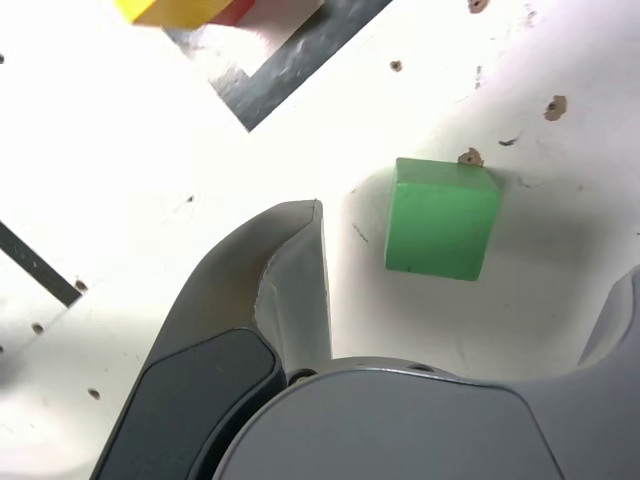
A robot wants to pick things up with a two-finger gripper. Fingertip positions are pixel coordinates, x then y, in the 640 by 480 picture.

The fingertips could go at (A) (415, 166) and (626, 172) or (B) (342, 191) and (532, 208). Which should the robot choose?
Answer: B

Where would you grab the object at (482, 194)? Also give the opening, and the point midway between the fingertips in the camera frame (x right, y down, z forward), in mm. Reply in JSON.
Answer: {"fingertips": [[367, 201], [501, 213]], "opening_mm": 61, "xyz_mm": [55, -16, 184]}

